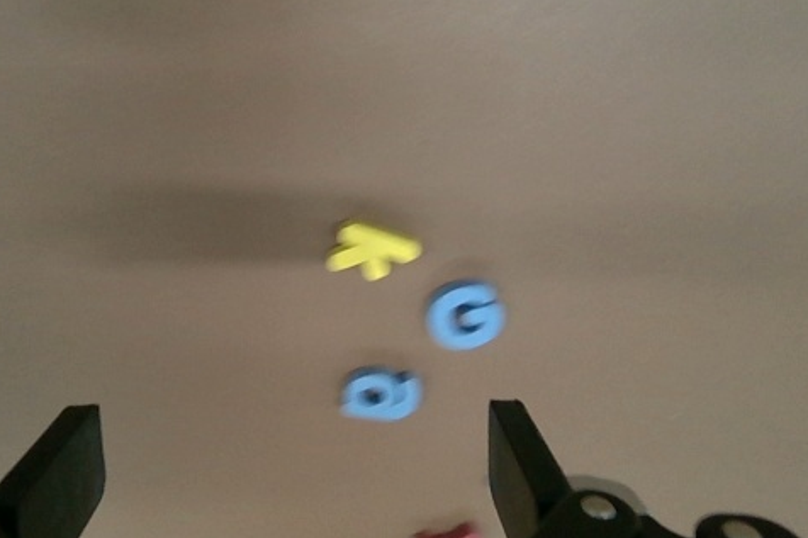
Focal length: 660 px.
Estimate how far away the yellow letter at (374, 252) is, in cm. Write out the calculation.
Actual size ≈ 3.2 cm
Edges: (337, 243), (409, 262)
Size in the image = √((409 - 337)² + (262 - 243)²) = 74 px
Depth = focal length · actual size / size in the image = 660 · 3.2 / 74 = 28.5 cm
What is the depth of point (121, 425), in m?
0.319
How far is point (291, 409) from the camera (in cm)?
31.5
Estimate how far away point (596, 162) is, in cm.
27.4
